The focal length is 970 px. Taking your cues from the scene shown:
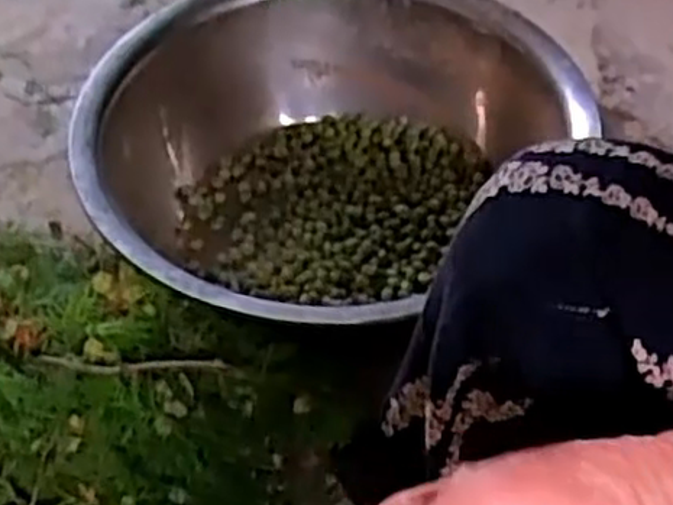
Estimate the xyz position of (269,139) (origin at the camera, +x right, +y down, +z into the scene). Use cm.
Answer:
(-6.8, -11.6, 100.3)

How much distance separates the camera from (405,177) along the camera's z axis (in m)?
0.969

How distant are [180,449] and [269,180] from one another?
33.6 cm

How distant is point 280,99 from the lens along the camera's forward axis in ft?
3.294

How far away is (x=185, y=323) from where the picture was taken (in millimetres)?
777

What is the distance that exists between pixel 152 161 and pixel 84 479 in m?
0.327

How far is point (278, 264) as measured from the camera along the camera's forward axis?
2.978ft

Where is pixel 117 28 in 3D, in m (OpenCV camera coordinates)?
(-0.261, -0.268, 1.168)

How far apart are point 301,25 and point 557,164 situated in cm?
66.6

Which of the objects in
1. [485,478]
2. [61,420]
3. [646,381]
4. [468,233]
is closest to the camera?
[485,478]

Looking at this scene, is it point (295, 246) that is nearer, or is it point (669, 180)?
point (669, 180)

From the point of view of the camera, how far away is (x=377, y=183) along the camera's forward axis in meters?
0.968

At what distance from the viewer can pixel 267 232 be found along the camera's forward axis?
0.931 meters

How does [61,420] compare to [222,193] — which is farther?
[222,193]

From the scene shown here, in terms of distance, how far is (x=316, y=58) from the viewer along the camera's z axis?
1.015 metres

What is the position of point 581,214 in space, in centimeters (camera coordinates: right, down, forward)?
(9.2, -1.4, 36.3)

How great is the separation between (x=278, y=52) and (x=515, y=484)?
78.0cm

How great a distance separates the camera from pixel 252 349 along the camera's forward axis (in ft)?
2.626

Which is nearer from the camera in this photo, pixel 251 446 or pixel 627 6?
pixel 251 446

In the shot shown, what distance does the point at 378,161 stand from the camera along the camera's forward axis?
993 millimetres

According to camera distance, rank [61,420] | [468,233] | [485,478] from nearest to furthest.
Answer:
[485,478], [468,233], [61,420]

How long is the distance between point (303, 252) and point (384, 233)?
79 millimetres

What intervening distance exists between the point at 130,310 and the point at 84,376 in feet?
0.217
